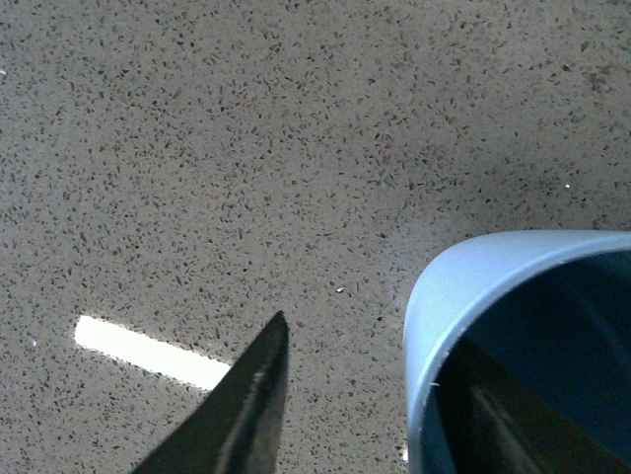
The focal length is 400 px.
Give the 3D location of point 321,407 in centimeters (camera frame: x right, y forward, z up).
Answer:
(0.3, 18.3, -7.7)

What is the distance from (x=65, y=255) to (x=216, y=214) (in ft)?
0.266

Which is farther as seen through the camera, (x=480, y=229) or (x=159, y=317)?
(x=159, y=317)

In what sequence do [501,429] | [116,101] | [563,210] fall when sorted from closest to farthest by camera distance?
1. [501,429]
2. [563,210]
3. [116,101]

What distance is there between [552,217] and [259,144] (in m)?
0.130

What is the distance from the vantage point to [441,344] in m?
0.068

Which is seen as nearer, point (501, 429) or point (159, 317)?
point (501, 429)

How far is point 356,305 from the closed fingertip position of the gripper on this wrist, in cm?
7.7

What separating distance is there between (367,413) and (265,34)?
17.8 centimetres

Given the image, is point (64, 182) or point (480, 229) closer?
point (480, 229)

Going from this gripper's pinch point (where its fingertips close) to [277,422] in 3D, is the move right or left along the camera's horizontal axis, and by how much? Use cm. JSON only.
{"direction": "left", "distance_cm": 1.8}

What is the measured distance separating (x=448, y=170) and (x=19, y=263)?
0.699 feet

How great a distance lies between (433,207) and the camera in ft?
0.558

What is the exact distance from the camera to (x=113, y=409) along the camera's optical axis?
19.7 cm

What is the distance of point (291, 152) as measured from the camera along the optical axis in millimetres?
177

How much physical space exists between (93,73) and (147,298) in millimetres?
111

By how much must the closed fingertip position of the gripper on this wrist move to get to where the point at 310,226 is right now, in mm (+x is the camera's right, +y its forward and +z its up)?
(-11, 76, 29)

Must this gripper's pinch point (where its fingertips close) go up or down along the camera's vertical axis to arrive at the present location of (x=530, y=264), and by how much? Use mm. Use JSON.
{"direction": "up", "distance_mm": 18}

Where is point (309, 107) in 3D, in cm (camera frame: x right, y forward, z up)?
(-0.3, 17.4, 6.0)

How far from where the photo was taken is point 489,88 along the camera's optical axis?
6.45 inches

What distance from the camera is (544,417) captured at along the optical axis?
6.4 centimetres

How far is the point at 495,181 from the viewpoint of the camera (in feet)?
0.545

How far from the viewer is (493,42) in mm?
163

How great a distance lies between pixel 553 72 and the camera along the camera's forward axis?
160mm

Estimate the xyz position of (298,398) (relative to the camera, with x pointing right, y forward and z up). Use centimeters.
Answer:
(-0.8, 18.4, -7.3)

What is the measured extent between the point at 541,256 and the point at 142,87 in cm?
18.3

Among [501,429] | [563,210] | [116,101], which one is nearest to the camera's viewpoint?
[501,429]
